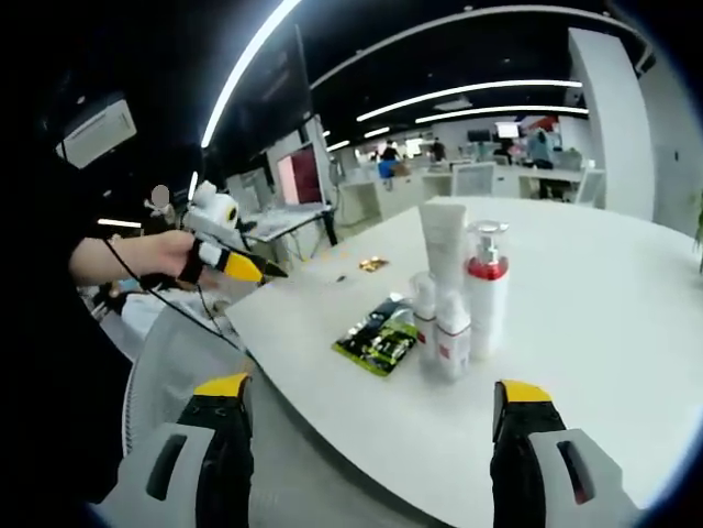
(1) How much farther from the viewer is the spot at pixel 369,198 than the tall white tube at pixel 443,248?
Solution: 3.46 metres
(2) Work out how far the tall white tube at pixel 443,248 is from the red-collared pump bottle at pixel 487,292.
Solution: 0.06 metres
(3) How far does the red-collared pump bottle at pixel 487,292 lie from the point of view of this shot?
Solution: 0.20 metres
(4) From the camera's point of view, which is nearer: the spot at pixel 492,95 or the spot at pixel 424,175?
Solution: The spot at pixel 424,175
(5) Of the two, the spot at pixel 480,117 and the spot at pixel 285,287, which one is farther back?
Solution: The spot at pixel 480,117
(6) Does the camera see the spot at pixel 489,138 at a greater distance than the spot at pixel 366,158? Answer yes or no.
Solution: No
